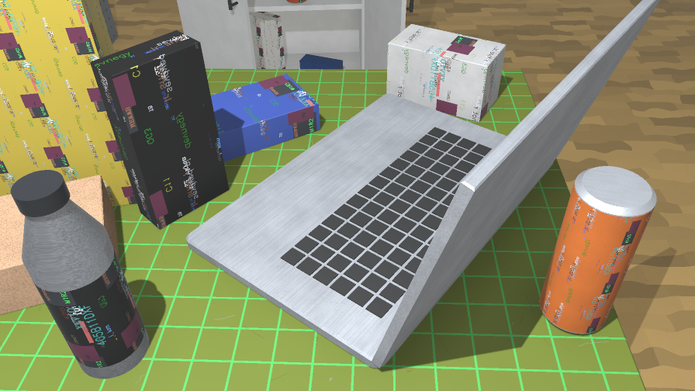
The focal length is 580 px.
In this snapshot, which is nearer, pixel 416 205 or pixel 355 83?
pixel 416 205

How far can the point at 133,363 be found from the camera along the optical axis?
444 mm

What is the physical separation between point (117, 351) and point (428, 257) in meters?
0.251

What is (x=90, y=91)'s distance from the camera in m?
0.510

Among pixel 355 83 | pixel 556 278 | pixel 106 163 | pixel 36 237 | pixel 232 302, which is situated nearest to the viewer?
pixel 36 237

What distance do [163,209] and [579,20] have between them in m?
2.436

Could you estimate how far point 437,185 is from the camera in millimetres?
589

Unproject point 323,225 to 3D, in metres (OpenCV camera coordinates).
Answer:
(-0.023, 0.028, 0.549)

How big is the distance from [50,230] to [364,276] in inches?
9.81

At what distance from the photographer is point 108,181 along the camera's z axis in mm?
574

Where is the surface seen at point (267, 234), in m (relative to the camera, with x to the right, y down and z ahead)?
(-0.075, 0.037, 0.540)

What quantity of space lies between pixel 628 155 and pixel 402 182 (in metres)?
1.426

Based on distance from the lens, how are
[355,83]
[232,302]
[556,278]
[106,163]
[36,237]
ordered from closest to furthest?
[36,237] → [556,278] → [232,302] → [106,163] → [355,83]

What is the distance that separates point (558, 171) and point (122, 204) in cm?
46.3

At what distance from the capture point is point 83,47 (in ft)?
1.589

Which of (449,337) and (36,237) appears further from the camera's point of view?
(449,337)

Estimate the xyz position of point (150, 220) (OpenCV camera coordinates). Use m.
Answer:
(-0.197, 0.025, 0.574)

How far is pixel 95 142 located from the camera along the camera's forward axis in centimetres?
54.3

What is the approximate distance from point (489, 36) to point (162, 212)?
2.132m

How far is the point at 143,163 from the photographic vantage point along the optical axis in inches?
20.31

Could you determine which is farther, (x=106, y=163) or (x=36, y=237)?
(x=106, y=163)

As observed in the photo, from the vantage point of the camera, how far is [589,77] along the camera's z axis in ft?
1.302

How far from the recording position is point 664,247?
4.810 ft
